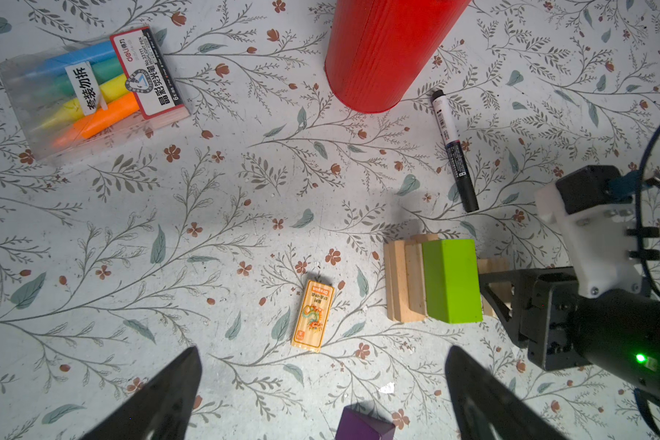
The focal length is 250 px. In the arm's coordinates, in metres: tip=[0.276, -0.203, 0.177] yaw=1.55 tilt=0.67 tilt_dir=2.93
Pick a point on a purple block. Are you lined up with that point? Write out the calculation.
Purple block: at (357, 425)
Where the gripper would land, going straight down: (296, 305)
Error right in the picture ≈ 0.059 m
Error up in the picture ≈ -0.103 m
Picture right, in the arm's axes = (cos(yaw), sin(yaw)) = (cos(1.55), sin(1.55)) = (0.021, 1.000)
Picture up, in the arm's axes = (-sin(yaw), cos(yaw)) = (-1.000, 0.021)
Move = error right × picture right + error up × picture up = 0.059 × (0.021, 1.000) + (-0.103) × (-1.000, 0.021) = (0.104, 0.057) m
Target = tip + move = (0.276, -0.203) + (0.104, 0.057) = (0.380, -0.146) m
Distance to move = √(0.104² + 0.057²) = 0.119 m
Lined up (within 0.02 m)? 0.119 ≥ 0.02, so no
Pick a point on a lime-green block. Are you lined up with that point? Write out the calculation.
Lime-green block: at (453, 295)
Where the gripper would land, going straight down: (296, 305)
Error right in the picture ≈ 0.115 m
Error up in the picture ≈ 0.014 m
Picture right, in the arm's axes = (cos(yaw), sin(yaw)) = (cos(1.55), sin(1.55)) = (0.021, 1.000)
Picture up, in the arm's axes = (-sin(yaw), cos(yaw)) = (-1.000, 0.021)
Move = error right × picture right + error up × picture up = 0.115 × (0.021, 1.000) + 0.014 × (-1.000, 0.021) = (-0.012, 0.115) m
Target = tip + move = (0.276, -0.203) + (-0.012, 0.115) = (0.264, -0.088) m
Distance to move = √((-0.012)² + 0.115²) = 0.116 m
Lined up (within 0.02 m)? 0.116 ≥ 0.02, so no
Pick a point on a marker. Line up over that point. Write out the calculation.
Marker: at (440, 104)
Where the gripper would land, going straight down: (296, 305)
Error right in the picture ≈ 0.171 m
Error up in the picture ≈ 0.219 m
Picture right, in the arm's axes = (cos(yaw), sin(yaw)) = (cos(1.55), sin(1.55)) = (0.021, 1.000)
Picture up, in the arm's axes = (-sin(yaw), cos(yaw)) = (-1.000, 0.021)
Move = error right × picture right + error up × picture up = 0.171 × (0.021, 1.000) + 0.219 × (-1.000, 0.021) = (-0.215, 0.176) m
Target = tip + move = (0.276, -0.203) + (-0.215, 0.176) = (0.061, -0.027) m
Distance to move = √((-0.215)² + 0.176²) = 0.278 m
Already lined up (within 0.02 m)? 0.278 ≥ 0.02, so no
